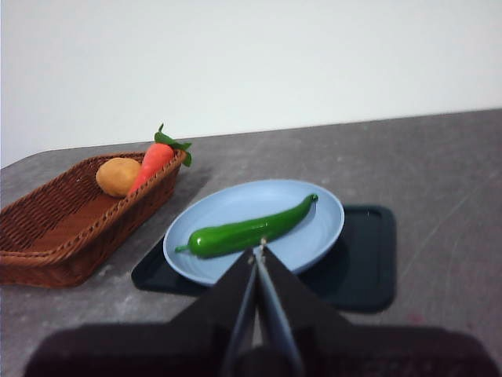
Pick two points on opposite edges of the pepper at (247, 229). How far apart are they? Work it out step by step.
Real size ~ 2.9 cm
Endpoints: (245, 220), (253, 246)
Size in the image = sqrt((253 - 245)**2 + (246 - 220)**2) = 27 px
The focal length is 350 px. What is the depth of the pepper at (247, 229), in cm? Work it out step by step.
Depth = focal length * real size / size in the image = 350 * 2.9 / 27 = 37.6 cm
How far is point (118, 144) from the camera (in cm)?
88.9
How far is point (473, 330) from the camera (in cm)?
25.7
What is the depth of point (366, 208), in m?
0.41
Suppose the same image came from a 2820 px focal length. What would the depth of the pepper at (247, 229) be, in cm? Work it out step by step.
Depth = focal length * real size / size in the image = 2820 * 2.9 / 27 = 302.9 cm
